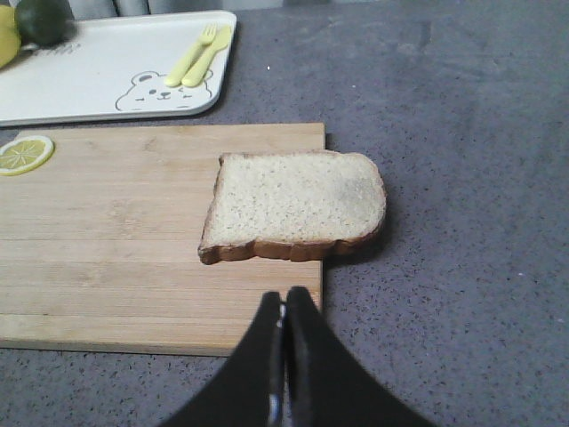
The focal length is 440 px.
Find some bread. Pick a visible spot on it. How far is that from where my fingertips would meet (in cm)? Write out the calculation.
Where the fingertips would meet: at (293, 323), depth ≈ 11.7 cm
Bread: at (299, 205), depth ≈ 33.5 cm
Forward = object depth - fingertip depth = 33.5 - 11.7 = 21.8 cm
Right of the fingertips ≈ 1.0 cm
Down from the fingertips ≈ -3.1 cm
Straight-line distance = √(forward² + right² + down²) = √(21.8² + 1.0² + (-3.1)²) = 22.0 cm
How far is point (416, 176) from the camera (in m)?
0.392
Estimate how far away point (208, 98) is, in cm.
50.8
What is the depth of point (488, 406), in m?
0.254
